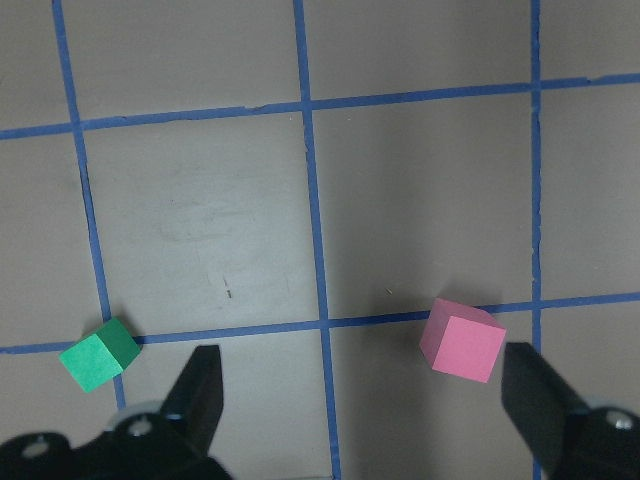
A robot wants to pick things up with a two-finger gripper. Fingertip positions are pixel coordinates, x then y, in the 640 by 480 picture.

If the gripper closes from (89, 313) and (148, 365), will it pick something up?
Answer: Yes

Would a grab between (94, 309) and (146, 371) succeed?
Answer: Yes

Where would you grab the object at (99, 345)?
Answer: [[100, 312], [109, 387]]

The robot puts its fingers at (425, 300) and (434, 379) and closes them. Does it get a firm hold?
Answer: No

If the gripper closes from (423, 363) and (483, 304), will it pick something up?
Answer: Yes

